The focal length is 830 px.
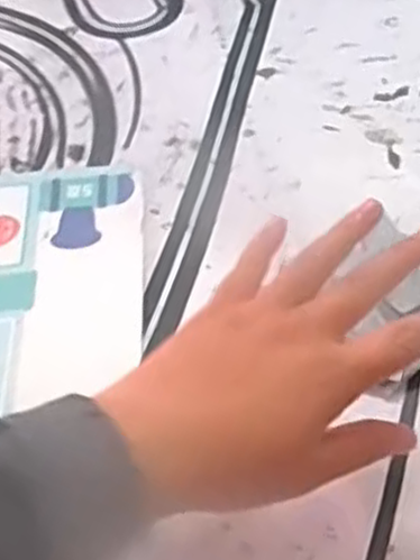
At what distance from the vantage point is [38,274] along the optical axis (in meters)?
0.521

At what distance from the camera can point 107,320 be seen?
0.492 m

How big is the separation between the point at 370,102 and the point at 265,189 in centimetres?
11.7

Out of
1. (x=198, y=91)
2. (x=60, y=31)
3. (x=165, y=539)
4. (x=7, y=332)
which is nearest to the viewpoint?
(x=165, y=539)

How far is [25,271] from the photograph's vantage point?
1.716ft

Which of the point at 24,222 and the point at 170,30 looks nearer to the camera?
the point at 24,222

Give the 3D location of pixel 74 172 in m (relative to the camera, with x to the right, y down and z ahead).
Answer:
(-0.094, -0.075, 0.577)

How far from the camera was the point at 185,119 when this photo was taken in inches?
23.72

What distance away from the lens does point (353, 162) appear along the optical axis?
0.554m

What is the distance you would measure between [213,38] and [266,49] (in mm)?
46

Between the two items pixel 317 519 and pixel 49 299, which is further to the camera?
pixel 49 299

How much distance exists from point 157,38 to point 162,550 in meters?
0.422

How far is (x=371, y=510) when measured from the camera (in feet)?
1.340

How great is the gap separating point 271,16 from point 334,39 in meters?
0.061

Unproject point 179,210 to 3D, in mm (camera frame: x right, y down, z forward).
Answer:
(-20, -47, 549)

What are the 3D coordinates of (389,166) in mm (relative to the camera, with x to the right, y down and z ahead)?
(121, -77, 550)

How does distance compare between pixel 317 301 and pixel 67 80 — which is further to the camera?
pixel 67 80

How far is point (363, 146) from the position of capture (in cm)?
56.5

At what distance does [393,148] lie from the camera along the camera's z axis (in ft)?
1.841

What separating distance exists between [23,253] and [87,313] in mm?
69

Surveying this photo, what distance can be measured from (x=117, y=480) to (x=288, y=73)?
411mm

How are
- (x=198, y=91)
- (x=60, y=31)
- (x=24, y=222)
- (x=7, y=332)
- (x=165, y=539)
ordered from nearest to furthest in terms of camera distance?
1. (x=165, y=539)
2. (x=7, y=332)
3. (x=24, y=222)
4. (x=198, y=91)
5. (x=60, y=31)

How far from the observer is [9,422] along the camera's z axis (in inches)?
12.14
